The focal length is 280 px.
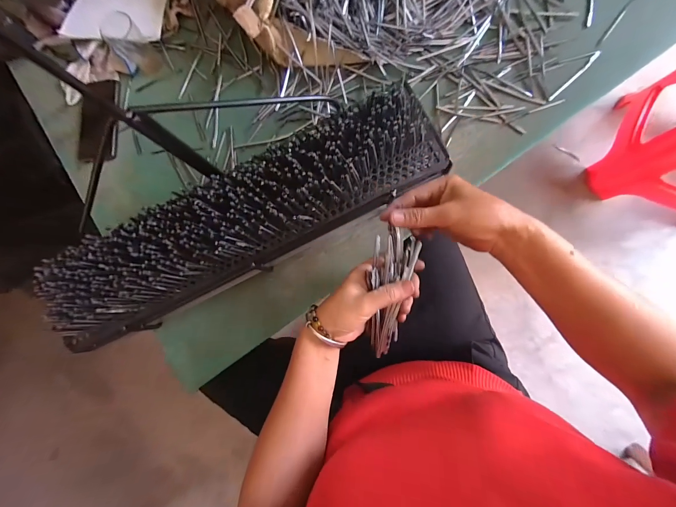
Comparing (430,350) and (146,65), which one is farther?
(146,65)

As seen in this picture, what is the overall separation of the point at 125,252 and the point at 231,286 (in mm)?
148

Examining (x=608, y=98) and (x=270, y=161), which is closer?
(x=270, y=161)

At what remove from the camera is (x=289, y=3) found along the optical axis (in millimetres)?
455

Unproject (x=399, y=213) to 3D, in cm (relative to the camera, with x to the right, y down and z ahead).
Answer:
(6.5, -4.2, 30.1)

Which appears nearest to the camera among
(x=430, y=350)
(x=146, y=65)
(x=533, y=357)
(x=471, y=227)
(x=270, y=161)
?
(x=471, y=227)

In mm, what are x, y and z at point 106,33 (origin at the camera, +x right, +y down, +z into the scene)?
(-404, -383, 495)

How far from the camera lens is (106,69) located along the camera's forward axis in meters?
0.57

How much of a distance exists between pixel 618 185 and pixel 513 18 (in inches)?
31.96

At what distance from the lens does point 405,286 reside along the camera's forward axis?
31.3cm

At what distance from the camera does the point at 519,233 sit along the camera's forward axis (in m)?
0.28

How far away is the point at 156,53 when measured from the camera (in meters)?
0.56

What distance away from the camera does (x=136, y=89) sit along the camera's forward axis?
0.57m

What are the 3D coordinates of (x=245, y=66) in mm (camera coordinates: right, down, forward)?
(-176, -354, 539)

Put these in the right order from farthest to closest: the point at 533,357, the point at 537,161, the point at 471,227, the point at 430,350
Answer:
the point at 537,161 > the point at 533,357 > the point at 430,350 > the point at 471,227

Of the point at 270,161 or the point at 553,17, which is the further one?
the point at 553,17

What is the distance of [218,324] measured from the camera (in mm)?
476

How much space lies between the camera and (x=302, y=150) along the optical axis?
365 millimetres

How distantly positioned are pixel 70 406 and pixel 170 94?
158.0 centimetres

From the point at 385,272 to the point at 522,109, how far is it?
372 mm

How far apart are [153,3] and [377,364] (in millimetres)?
802

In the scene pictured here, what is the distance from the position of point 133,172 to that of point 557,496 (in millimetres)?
727

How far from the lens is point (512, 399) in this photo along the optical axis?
0.27m
